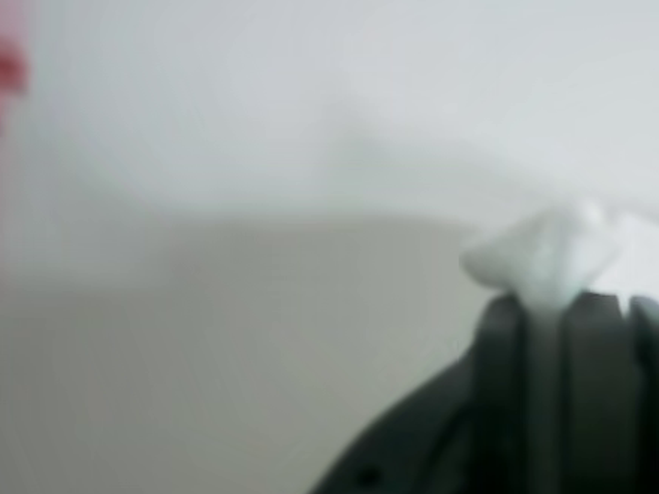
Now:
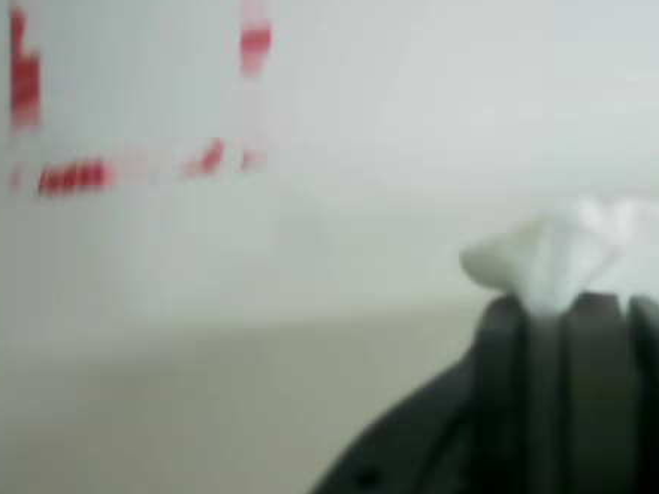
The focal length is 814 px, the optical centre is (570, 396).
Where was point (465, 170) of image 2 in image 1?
[297, 382]
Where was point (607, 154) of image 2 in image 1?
hidden
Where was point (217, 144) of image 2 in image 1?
out of view
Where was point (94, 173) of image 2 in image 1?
out of view
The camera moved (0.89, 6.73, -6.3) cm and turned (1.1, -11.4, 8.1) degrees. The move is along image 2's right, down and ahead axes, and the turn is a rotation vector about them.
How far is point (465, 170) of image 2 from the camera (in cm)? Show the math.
Match in image 1: (297, 382)
Lens distortion: small
With the camera's turn undone = (297, 382) rotated by (-1.1, 11.4, -8.1) degrees = (469, 424)
Disparity in y = 424 - 170 = 254 px
Pixels from centre = 424 - 396 = 28 px
Depth = (focal length * move down - pixels from centre * move ahead) / disparity = (814 * 6.73 - 28 * (-6.3)) / 254 = (5478.22 - (-176.4)) / 254 = 5654.62 / 254 = 22.3 cm
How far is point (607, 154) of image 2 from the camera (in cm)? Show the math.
Match in image 1: hidden, so can't triangulate
Estimated depth ~ 21.6 cm
